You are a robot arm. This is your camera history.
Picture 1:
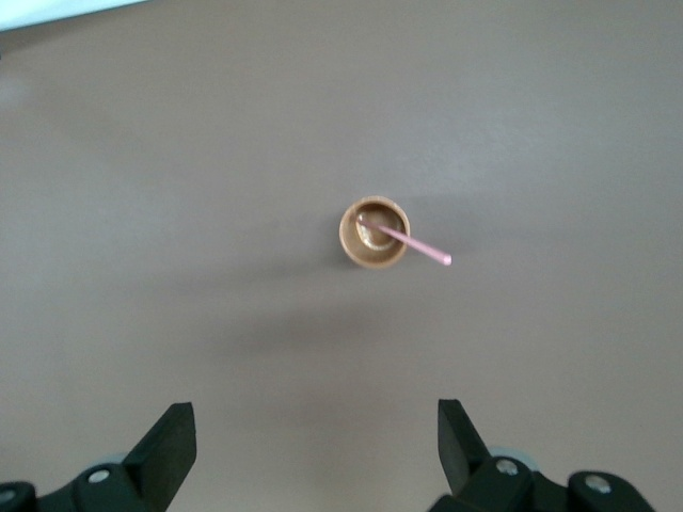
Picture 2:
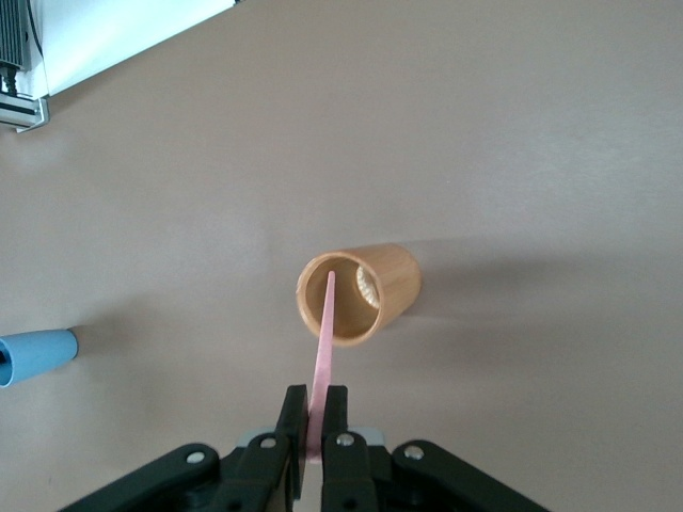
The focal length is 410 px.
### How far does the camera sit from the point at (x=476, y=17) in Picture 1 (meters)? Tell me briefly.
About 0.54 meters.

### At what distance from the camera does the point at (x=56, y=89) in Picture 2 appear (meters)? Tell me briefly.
Maybe 0.68 meters.

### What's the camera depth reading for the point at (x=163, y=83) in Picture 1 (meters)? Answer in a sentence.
The point at (x=163, y=83) in Picture 1 sits about 0.61 meters away.

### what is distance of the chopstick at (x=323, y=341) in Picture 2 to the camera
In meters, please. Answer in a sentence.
The depth is 0.21 meters.

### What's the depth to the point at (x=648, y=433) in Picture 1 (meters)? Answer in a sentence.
It's roughly 0.58 meters from the lens.

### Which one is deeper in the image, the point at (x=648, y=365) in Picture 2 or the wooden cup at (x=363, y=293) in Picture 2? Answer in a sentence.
The wooden cup at (x=363, y=293) in Picture 2 sits farther back.

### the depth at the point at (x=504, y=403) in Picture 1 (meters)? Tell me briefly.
0.60 meters or so.

